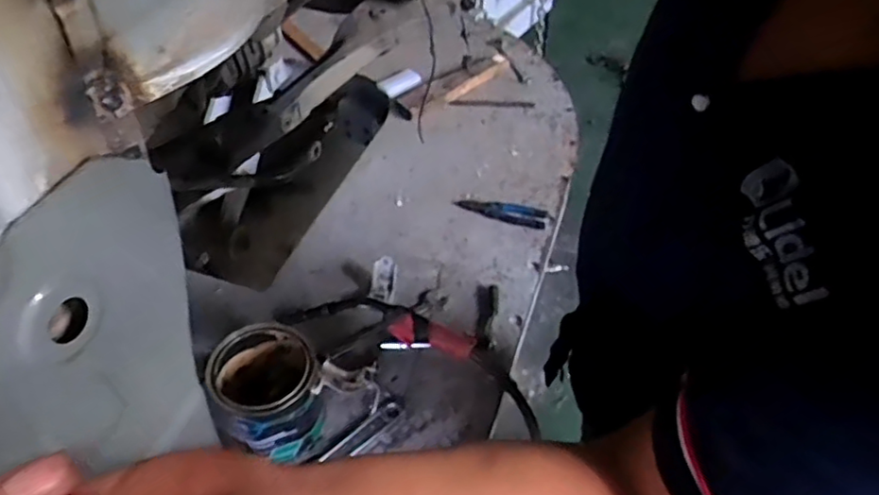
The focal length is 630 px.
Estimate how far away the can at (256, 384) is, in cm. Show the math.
Edge pixels: (274, 322), (275, 462)
Actual size across the view ≈ 21.7 cm
Size in pixels = √((275 - 274)² + (462 - 322)²) = 140 px
Distance from the camera = focal length × actual size / size in pixels = 630 × 21.7 / 140 = 97.7 cm
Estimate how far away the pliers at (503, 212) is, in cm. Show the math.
Edge pixels: (456, 201), (551, 220)
Actual size across the view ≈ 21.1 cm
Size in pixels = √((551 - 456)² + (220 - 201)²) = 97 px
Distance from the camera = focal length × actual size / size in pixels = 630 × 21.1 / 97 = 137.0 cm
